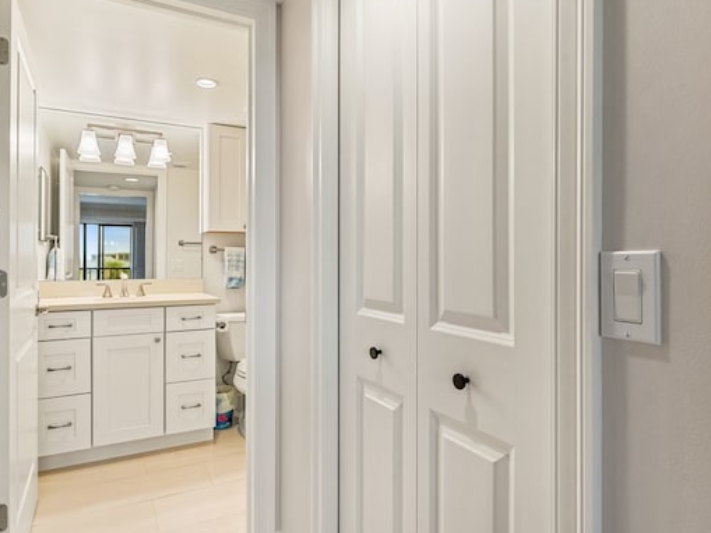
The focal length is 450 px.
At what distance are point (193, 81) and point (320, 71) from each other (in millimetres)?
1352

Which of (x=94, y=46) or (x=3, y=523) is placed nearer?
(x=3, y=523)

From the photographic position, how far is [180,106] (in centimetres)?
270

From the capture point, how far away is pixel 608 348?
0.63 metres

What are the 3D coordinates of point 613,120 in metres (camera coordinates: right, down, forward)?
(0.34, -0.19, 0.62)

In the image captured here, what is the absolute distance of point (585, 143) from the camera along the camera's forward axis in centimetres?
63

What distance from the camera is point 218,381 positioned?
3294 millimetres

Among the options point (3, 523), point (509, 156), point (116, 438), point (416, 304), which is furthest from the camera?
point (116, 438)

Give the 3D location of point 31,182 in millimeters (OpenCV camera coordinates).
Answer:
(-1270, -331, 1692)

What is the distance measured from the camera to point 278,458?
1648 mm

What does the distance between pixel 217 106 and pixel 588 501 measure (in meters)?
2.74

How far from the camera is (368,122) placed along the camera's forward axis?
1.20 metres

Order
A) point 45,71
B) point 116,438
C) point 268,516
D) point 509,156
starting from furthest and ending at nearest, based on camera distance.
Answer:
point 116,438 → point 45,71 → point 268,516 → point 509,156

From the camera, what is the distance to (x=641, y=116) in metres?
0.59

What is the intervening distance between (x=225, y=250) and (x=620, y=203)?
120 inches

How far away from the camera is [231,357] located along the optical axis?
3.12 metres

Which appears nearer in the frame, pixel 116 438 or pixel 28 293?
pixel 28 293

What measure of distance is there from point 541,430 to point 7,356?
4.85ft

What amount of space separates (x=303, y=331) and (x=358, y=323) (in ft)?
0.87

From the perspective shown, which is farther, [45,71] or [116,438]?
[116,438]

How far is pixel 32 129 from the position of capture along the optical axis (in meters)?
1.74

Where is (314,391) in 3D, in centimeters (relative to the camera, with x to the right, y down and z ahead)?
(-12, 37, 135)

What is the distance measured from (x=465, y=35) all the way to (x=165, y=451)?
2.71m
